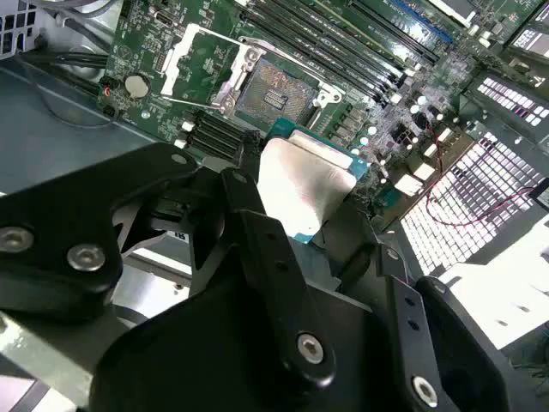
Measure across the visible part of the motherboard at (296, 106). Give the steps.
True size ≈ 33.1 cm
Edge pixels: (100, 106), (459, 106)
Size in pixels = 459 - 100 = 359 px
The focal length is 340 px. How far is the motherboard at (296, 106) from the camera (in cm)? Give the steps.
Depth = focal length · true size / size in pixels = 340 · 33.1 / 359 = 31.3 cm
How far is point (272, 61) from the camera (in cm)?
28.7
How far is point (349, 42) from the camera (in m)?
0.278
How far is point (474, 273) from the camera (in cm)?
23.0
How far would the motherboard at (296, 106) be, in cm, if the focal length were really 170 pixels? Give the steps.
Depth = focal length · true size / size in pixels = 170 · 33.1 / 359 = 15.7 cm
